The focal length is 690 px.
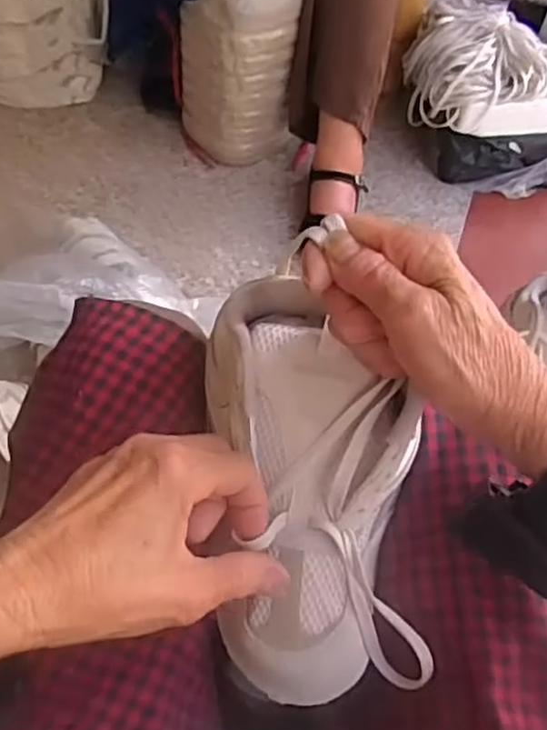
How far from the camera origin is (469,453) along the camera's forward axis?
0.369 meters

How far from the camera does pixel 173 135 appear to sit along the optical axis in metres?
1.246

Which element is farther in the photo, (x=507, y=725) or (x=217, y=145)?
(x=217, y=145)

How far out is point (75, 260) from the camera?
0.782m

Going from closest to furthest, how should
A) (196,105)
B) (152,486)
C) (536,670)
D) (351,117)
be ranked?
(152,486) → (536,670) → (351,117) → (196,105)

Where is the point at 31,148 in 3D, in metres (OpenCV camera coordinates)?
(-0.421, -0.375, 1.202)

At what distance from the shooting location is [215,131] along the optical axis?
45.76 inches

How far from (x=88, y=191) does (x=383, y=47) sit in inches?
20.00

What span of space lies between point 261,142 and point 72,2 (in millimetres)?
381

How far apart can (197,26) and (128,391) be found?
33.46 inches

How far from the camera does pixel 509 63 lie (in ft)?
3.642

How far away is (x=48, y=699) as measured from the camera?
1.063ft

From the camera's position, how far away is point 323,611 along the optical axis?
0.340 meters

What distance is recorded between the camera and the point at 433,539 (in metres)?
0.361

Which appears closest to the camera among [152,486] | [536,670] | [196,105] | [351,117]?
[152,486]

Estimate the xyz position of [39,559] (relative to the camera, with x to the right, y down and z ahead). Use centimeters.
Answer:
(-9.2, 7.7, 26.9)

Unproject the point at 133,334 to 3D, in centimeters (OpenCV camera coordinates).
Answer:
(-8.1, -1.7, 39.4)

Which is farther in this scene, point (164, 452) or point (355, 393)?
point (355, 393)

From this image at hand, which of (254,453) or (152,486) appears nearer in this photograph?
(152,486)

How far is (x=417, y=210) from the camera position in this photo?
1.170 metres

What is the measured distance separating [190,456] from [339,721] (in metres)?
0.178

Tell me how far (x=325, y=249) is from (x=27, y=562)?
185 millimetres

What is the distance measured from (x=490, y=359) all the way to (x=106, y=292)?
19.22 inches
